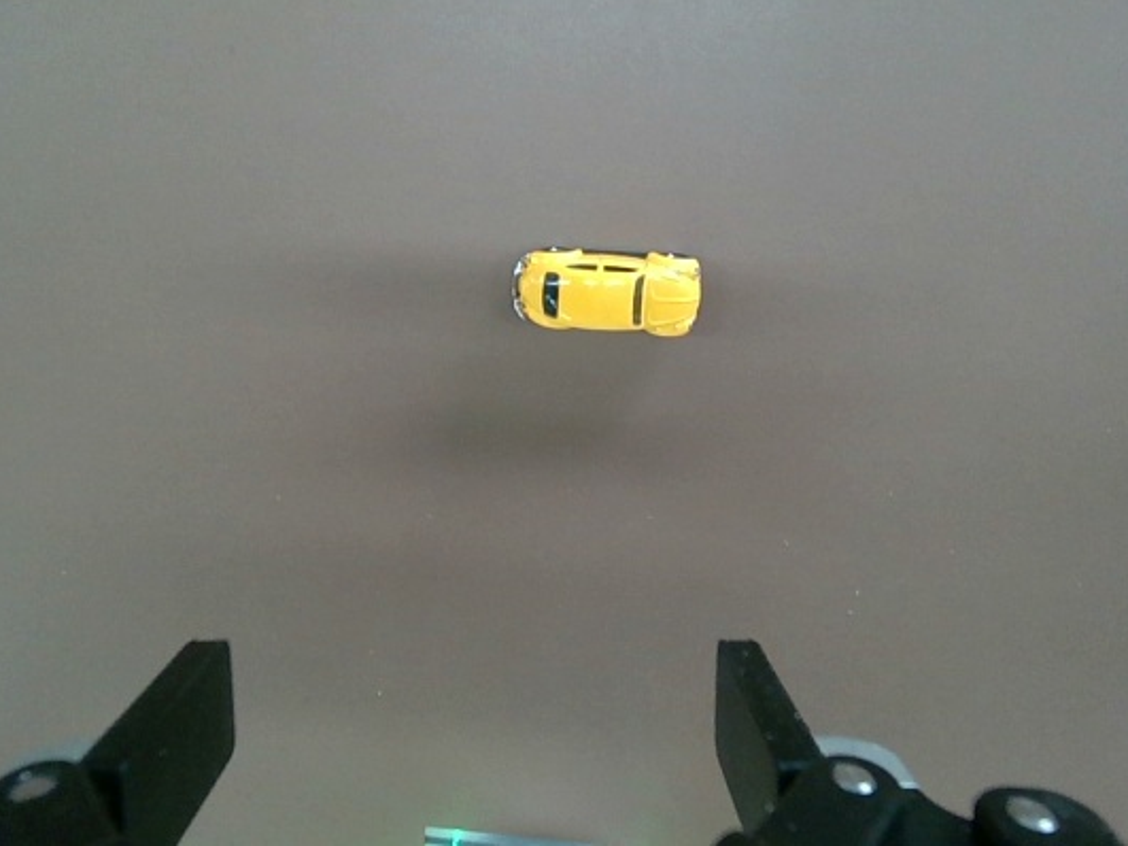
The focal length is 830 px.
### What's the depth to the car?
~470 millimeters

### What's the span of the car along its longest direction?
~112 millimeters

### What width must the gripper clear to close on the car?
~45 millimeters

